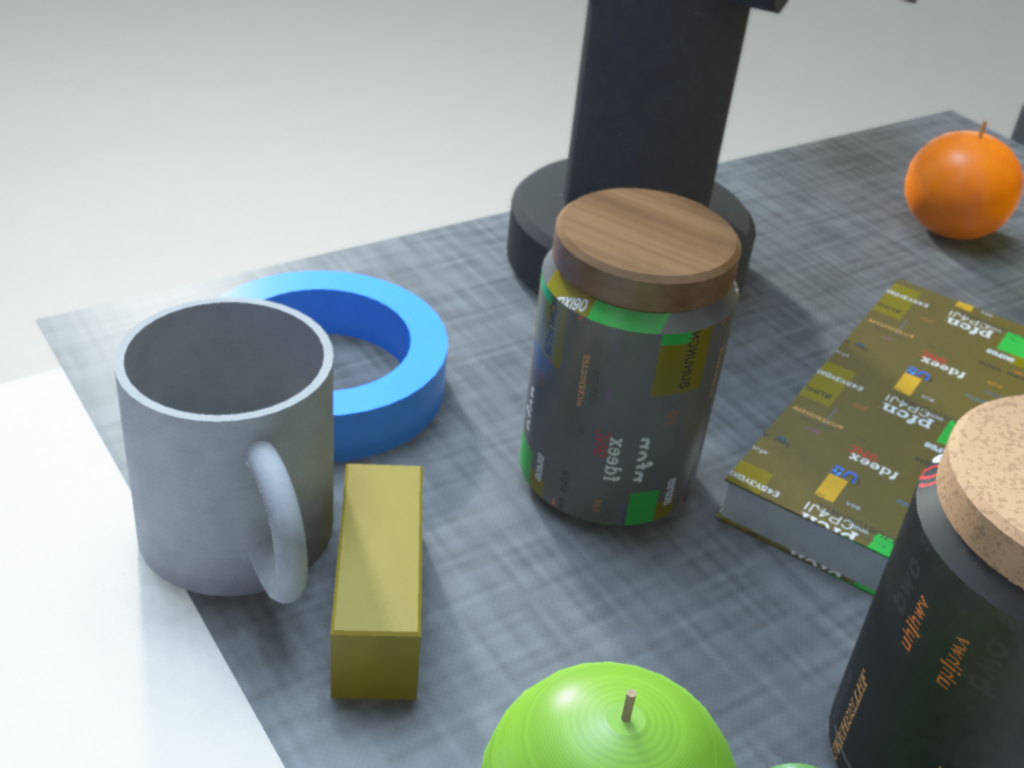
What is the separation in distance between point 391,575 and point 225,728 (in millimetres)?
69

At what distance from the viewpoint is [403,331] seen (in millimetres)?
521

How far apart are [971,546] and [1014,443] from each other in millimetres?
35

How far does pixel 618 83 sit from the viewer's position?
531 mm

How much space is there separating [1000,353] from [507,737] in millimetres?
341

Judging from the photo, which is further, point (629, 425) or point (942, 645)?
point (629, 425)

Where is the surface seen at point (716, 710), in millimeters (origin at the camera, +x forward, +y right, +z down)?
(393, 67, 108)

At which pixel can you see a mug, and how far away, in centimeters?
(223, 456), 37.6 centimeters

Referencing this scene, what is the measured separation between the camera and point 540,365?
1.428 feet

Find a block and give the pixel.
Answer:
[378,585]

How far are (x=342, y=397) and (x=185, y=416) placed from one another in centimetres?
10.7

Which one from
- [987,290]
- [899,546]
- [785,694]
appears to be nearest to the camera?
[899,546]

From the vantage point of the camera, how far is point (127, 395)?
1.234ft

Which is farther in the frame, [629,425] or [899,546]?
[629,425]

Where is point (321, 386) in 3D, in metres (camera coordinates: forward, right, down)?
(0.389, -0.062, 0.001)

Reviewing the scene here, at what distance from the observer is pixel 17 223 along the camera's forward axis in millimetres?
2243

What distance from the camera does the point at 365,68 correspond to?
299.1 centimetres

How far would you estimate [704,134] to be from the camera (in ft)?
1.792

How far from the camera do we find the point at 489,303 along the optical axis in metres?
0.579
